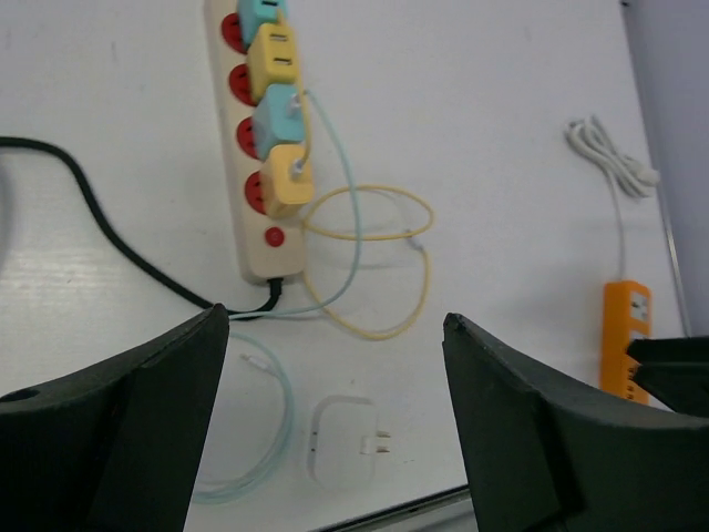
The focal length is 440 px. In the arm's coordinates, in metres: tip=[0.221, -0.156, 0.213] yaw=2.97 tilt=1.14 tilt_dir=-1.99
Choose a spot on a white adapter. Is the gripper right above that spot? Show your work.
White adapter: pixel (348, 440)
Spot straight below the gripper: (218, 338)
Error right in the picture ≈ 0.105 m
Error up in the picture ≈ -0.079 m
Picture right, in the arm's axes = (cos(yaw), sin(yaw)) = (cos(2.97), sin(2.97)) = (-0.985, 0.171)
Picture up, in the arm's axes = (-sin(yaw), cos(yaw)) = (-0.171, -0.985)
Move = error right · picture right + error up · picture up = 0.105 · (-0.985, 0.171) + (-0.079) · (-0.171, -0.985) = (-0.090, 0.096) m
Target = tip + move = (0.221, -0.156) + (-0.090, 0.096) = (0.131, -0.060) m
Distance to move = √((-0.090)² + 0.096²) = 0.132 m
Lined up (within 0.02 m)? 0.132 ≥ 0.02, so no
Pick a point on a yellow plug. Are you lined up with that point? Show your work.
Yellow plug: pixel (286, 183)
Spot straight below the gripper: (218, 338)
Error right in the picture ≈ 0.024 m
Error up in the picture ≈ 0.104 m
Picture right, in the arm's axes = (cos(yaw), sin(yaw)) = (cos(2.97), sin(2.97)) = (-0.985, 0.171)
Picture up, in the arm's axes = (-sin(yaw), cos(yaw)) = (-0.171, -0.985)
Move = error right · picture right + error up · picture up = 0.024 · (-0.985, 0.171) + 0.104 · (-0.171, -0.985) = (-0.041, -0.098) m
Target = tip + move = (0.221, -0.156) + (-0.041, -0.098) = (0.180, -0.254) m
Distance to move = √((-0.041)² + (-0.098)²) = 0.106 m
Lined up (within 0.02 m)? 0.106 ≥ 0.02, so no
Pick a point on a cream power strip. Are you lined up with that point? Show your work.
Cream power strip: pixel (269, 244)
Spot straight below the gripper: (218, 338)
Error right in the picture ≈ 0.027 m
Error up in the picture ≈ 0.071 m
Picture right, in the arm's axes = (cos(yaw), sin(yaw)) = (cos(2.97), sin(2.97)) = (-0.985, 0.171)
Picture up, in the arm's axes = (-sin(yaw), cos(yaw)) = (-0.171, -0.985)
Move = error right · picture right + error up · picture up = 0.027 · (-0.985, 0.171) + 0.071 · (-0.171, -0.985) = (-0.039, -0.065) m
Target = tip + move = (0.221, -0.156) + (-0.039, -0.065) = (0.182, -0.221) m
Distance to move = √((-0.039)² + (-0.065)²) = 0.076 m
Lined up (within 0.02 m)? 0.076 ≥ 0.02, so no
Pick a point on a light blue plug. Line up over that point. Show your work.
Light blue plug: pixel (277, 119)
Spot straight below the gripper: (218, 338)
Error right in the picture ≈ 0.015 m
Error up in the picture ≈ 0.148 m
Picture right, in the arm's axes = (cos(yaw), sin(yaw)) = (cos(2.97), sin(2.97)) = (-0.985, 0.171)
Picture up, in the arm's axes = (-sin(yaw), cos(yaw)) = (-0.171, -0.985)
Move = error right · picture right + error up · picture up = 0.015 · (-0.985, 0.171) + 0.148 · (-0.171, -0.985) = (-0.040, -0.143) m
Target = tip + move = (0.221, -0.156) + (-0.040, -0.143) = (0.181, -0.299) m
Distance to move = √((-0.040)² + (-0.143)²) = 0.148 m
Lined up already (within 0.02 m)? 0.148 ≥ 0.02, so no
